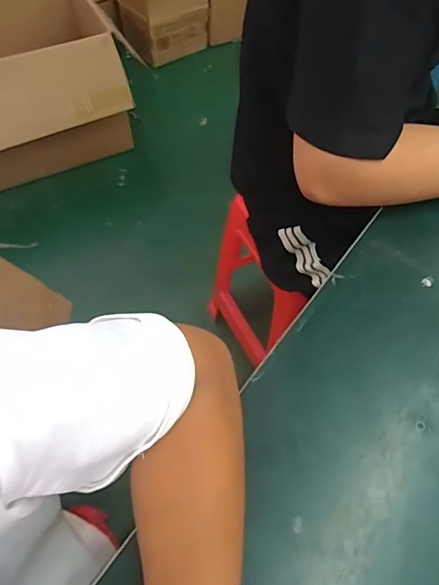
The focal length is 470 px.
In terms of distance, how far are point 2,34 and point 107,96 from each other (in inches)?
15.75

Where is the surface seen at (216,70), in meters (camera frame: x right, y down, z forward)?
(-0.009, -0.949, 1.960)

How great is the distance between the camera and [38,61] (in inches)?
49.85

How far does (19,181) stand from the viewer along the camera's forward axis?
1.529 metres

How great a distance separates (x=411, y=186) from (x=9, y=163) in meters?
1.267

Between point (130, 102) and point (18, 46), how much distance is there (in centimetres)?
39.2

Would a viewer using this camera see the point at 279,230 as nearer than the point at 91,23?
Yes

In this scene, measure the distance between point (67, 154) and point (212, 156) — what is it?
0.468m

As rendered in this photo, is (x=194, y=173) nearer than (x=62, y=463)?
No

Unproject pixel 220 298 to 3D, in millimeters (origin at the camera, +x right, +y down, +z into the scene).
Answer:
(6, 11, 1169)

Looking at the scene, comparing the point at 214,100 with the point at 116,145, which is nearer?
the point at 116,145

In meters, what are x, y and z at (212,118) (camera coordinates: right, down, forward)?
(-0.025, -0.653, 1.732)

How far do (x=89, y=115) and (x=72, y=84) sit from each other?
92 millimetres

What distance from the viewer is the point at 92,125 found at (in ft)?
4.557

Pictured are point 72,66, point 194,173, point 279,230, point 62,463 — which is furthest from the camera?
point 194,173

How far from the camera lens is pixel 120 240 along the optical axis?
153.0 centimetres

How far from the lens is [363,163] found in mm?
441

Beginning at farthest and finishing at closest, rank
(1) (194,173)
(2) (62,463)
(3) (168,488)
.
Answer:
(1) (194,173), (3) (168,488), (2) (62,463)

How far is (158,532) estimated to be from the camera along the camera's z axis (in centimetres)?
29.7

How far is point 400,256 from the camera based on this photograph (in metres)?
0.460

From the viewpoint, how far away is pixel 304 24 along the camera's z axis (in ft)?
1.323

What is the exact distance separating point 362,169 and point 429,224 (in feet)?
0.333

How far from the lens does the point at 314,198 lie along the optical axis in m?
0.504
